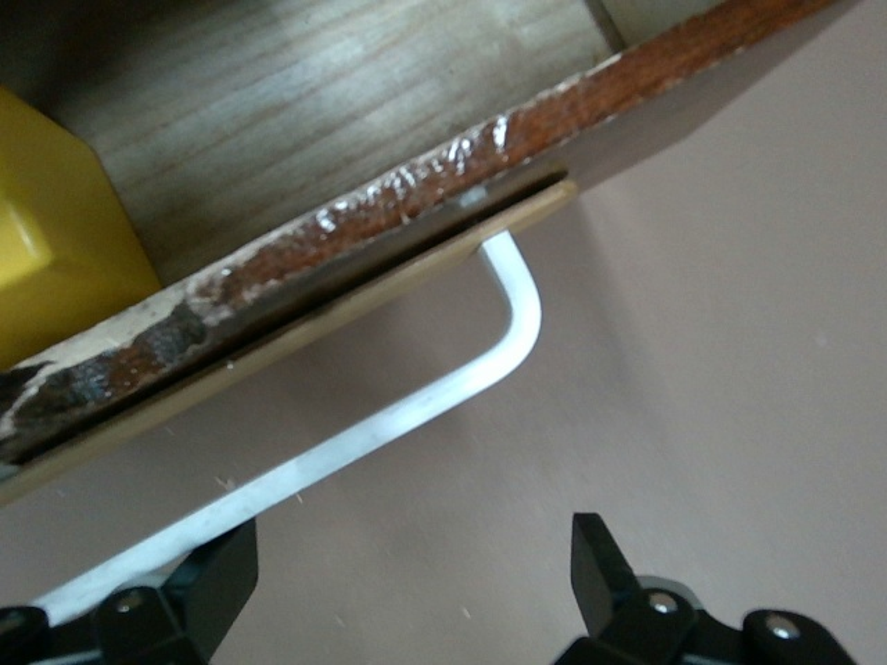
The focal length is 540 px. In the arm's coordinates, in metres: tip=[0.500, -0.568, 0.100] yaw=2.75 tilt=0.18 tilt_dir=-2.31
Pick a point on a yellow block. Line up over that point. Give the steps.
Yellow block: pixel (75, 266)
Going straight down, the gripper lands at: (415, 477)
Gap right in the picture: about -0.108 m
Gap up in the picture: about 0.088 m
Picture right, in the arm's axes = (cos(yaw), sin(yaw)) = (cos(2.75), sin(2.75)) = (-0.924, 0.382)
Picture up, in the arm's axes = (-sin(yaw), cos(yaw)) = (-0.382, -0.924)
Move = gap right * picture right + gap up * picture up = -0.108 * (-0.924, 0.382) + 0.088 * (-0.382, -0.924) = (0.066, -0.123) m
Target = tip + move = (0.500, -0.568) + (0.066, -0.123) = (0.566, -0.691) m
Length of the move = sqrt(0.066^2 + (-0.123)^2) = 0.140 m
Lined up already (within 0.02 m)? 0.140 >= 0.02, so no
